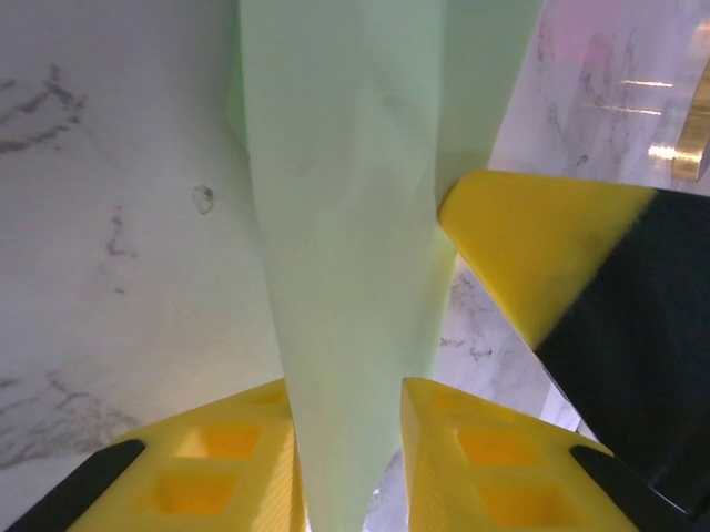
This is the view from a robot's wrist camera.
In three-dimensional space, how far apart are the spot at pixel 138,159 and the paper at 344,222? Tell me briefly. Roughly 1.9in in a straight line.
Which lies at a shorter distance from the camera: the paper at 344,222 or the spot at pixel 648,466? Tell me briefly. The spot at pixel 648,466 is closer to the camera.
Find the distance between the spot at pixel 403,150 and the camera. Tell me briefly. 4.3in.
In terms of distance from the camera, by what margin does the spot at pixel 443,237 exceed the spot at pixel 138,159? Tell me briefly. About 2.9in.
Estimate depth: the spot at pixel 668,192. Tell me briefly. Looks like 2.9in.
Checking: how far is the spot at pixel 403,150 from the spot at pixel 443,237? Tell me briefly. Straight line: 1.5in.
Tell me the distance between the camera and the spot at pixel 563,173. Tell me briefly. 7.9in from the camera.
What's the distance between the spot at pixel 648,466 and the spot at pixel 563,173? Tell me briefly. Straight line: 6.0in.
